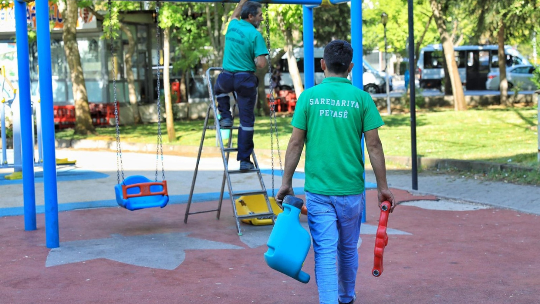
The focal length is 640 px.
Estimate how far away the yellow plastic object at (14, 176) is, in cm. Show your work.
Edges: (4, 176), (22, 175)
Real span ≈ 32.5 cm
Apparent span = √((22 - 4)² + (176 - 175)²) = 18 px
Distance from the camera = focal length · real span / apparent span = 640 · 32.5 / 18 = 1155.6 cm
